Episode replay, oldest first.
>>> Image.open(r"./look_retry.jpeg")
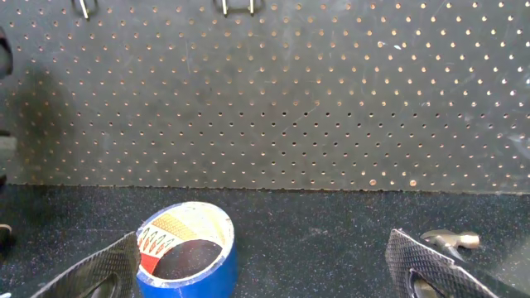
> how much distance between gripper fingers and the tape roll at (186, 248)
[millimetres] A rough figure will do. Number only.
213
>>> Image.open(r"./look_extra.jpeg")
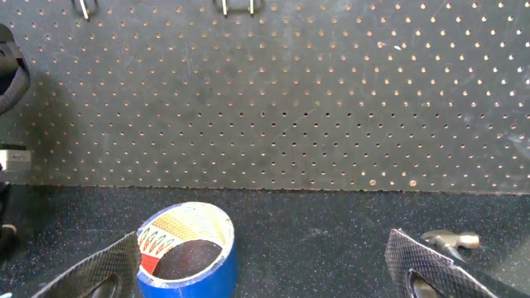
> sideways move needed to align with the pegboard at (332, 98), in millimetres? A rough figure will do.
right by 75
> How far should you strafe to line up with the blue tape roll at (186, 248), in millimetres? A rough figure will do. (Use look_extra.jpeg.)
left by 83
